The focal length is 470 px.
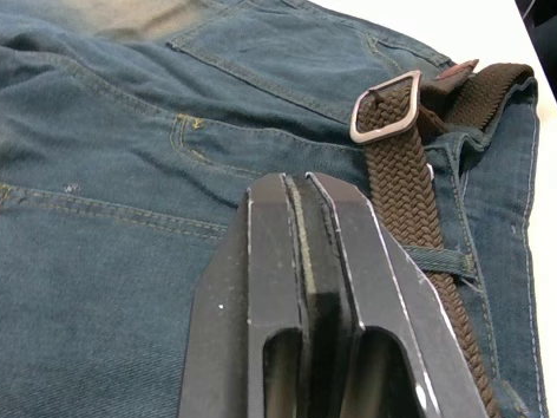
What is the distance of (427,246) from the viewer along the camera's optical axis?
0.231 meters

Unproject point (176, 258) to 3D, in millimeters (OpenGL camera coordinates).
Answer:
(-49, -23, -225)

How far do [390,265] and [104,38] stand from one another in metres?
0.350

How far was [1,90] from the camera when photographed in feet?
0.910

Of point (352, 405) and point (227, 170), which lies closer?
point (352, 405)

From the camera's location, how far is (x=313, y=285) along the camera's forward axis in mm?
63

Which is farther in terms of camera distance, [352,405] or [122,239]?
[122,239]

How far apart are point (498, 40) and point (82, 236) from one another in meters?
0.438

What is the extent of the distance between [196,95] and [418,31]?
252 millimetres

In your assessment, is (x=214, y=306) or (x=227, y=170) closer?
(x=214, y=306)

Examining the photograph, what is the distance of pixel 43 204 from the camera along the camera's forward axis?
234mm

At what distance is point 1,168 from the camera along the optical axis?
244 mm

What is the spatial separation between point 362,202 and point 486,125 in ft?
0.928

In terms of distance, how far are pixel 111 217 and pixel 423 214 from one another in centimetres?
15.9

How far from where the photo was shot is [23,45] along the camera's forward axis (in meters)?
0.316

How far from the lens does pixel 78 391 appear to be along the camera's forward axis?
0.174m

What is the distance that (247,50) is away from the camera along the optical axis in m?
0.376

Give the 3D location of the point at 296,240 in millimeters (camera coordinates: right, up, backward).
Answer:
(3, -5, -69)

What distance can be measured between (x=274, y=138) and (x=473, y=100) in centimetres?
14.8

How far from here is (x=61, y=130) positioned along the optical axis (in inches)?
10.76

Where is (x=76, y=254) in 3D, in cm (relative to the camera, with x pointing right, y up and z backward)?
(-9.5, -2.1, -21.7)

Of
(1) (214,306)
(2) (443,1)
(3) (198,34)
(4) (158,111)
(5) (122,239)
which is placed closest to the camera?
(1) (214,306)

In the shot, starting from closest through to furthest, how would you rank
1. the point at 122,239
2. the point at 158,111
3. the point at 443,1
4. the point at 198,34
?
the point at 122,239, the point at 158,111, the point at 198,34, the point at 443,1
